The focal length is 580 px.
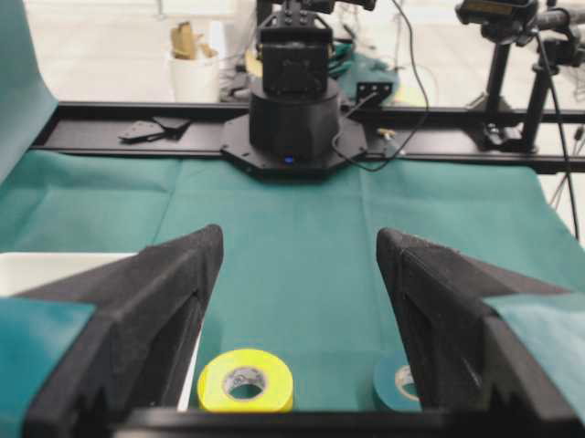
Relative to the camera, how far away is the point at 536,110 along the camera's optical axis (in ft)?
2.741

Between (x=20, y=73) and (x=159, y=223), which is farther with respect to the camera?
(x=20, y=73)

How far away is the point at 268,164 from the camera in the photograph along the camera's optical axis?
30.34 inches

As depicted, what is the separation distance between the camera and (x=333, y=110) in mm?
792

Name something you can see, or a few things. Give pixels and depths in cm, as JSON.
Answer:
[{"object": "teal roll", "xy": [395, 381], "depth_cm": 46.2}, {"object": "yellow roll", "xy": [245, 380], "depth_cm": 47.7}]

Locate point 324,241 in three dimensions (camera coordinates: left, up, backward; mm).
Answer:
(-47, -30, -654)

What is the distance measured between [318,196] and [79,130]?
0.407 meters

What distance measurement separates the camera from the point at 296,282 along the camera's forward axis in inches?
23.28

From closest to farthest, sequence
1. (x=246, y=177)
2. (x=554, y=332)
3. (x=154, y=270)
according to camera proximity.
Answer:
(x=554, y=332), (x=154, y=270), (x=246, y=177)

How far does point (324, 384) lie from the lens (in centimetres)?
48.0

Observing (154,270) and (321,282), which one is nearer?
(154,270)

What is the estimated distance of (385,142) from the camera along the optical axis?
86.4 cm

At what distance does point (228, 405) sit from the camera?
0.438 metres

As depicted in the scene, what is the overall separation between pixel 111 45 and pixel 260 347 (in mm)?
3015

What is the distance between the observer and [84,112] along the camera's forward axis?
3.085 ft

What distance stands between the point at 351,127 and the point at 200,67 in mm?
1006

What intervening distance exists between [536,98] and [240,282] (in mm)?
525

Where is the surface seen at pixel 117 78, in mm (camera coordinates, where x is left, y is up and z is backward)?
(780, 646, -2742)
